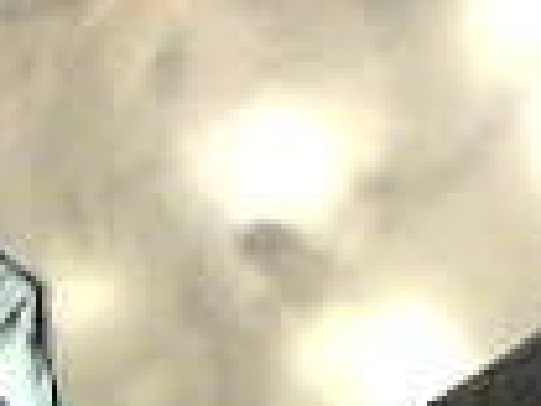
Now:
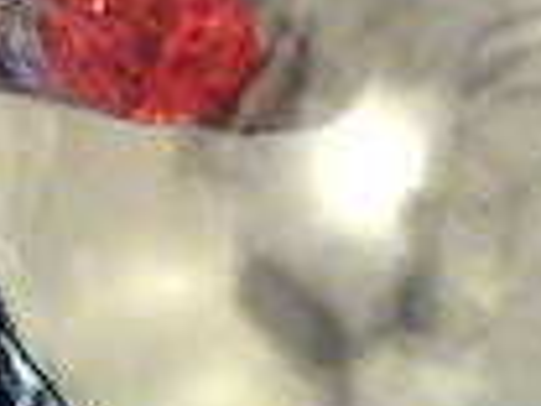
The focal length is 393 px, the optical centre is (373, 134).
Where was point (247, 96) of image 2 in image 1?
out of view
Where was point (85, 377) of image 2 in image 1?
out of view
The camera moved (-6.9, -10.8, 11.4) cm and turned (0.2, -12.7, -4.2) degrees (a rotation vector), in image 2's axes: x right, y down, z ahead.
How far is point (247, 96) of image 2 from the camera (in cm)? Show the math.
Match in image 1: out of view, so can't triangulate
Depth ≈ 14.6 cm
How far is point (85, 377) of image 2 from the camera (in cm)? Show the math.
Match in image 1: out of view, so can't triangulate
Depth ≈ 16.1 cm
